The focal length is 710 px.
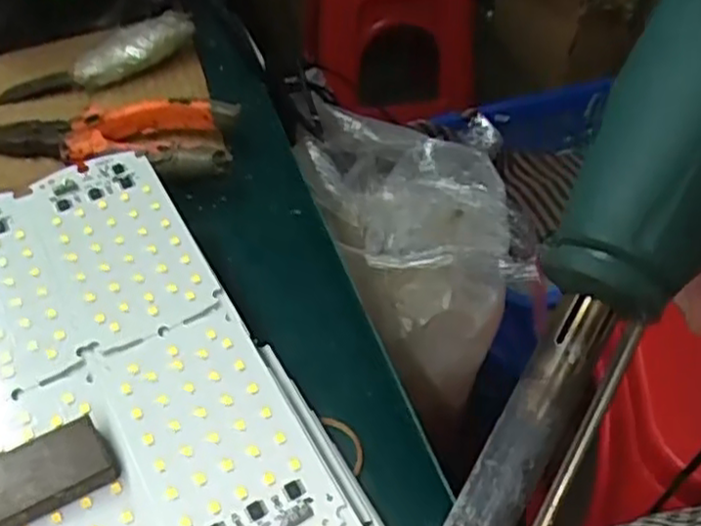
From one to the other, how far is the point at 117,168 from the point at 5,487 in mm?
135

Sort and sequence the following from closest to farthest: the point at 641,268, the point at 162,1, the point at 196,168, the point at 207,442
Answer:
the point at 641,268
the point at 207,442
the point at 196,168
the point at 162,1

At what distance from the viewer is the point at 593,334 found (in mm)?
151

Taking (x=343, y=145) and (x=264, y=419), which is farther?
(x=343, y=145)

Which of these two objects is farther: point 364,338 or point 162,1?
point 162,1

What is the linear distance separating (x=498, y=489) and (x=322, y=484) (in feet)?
0.28

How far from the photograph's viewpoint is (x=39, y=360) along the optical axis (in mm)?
239

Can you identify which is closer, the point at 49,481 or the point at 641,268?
the point at 641,268

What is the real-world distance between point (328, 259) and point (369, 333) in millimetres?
44

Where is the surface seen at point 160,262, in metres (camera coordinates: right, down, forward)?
(-0.070, 0.000, 0.264)

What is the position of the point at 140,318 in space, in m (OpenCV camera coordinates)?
(-0.074, 0.019, 0.251)

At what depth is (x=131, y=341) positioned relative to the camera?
0.25 meters

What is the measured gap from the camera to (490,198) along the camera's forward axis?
1.928ft

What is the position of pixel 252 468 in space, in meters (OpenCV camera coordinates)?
(-0.030, 0.063, 0.220)

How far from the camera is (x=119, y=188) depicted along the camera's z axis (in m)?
0.28

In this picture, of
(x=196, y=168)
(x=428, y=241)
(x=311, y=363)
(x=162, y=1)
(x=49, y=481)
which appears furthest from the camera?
(x=428, y=241)

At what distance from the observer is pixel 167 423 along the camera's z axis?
0.23 meters

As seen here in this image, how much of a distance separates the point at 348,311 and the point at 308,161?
263mm

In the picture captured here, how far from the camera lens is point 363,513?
0.23 meters

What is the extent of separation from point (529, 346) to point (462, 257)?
34.2cm

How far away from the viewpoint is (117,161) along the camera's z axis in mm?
293

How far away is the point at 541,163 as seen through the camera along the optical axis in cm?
108.6

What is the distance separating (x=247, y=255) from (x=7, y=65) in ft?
0.73
